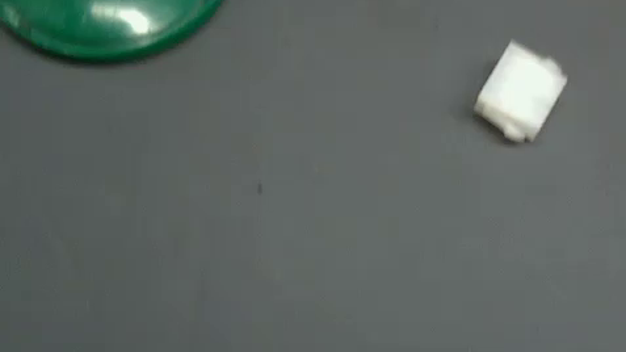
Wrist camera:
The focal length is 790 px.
**Question:** Pulling the white terminal to centre it in the picture: is the trailing edge its left or right side? Return JSON.
**Answer:** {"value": "right"}

**Question:** Is the white terminal closer to the image's left edge than to its right edge? Return JSON.
**Answer:** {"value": "no"}

